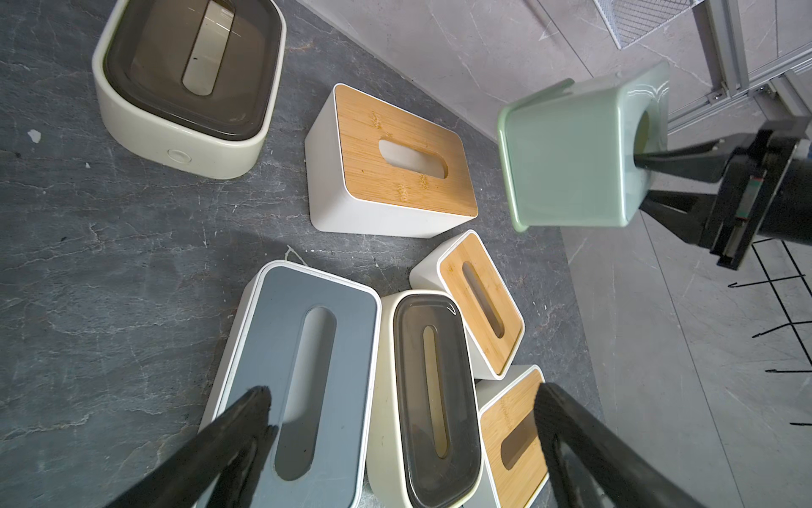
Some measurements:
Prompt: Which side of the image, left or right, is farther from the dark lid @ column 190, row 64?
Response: right

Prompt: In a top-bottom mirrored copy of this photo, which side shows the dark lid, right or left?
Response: left

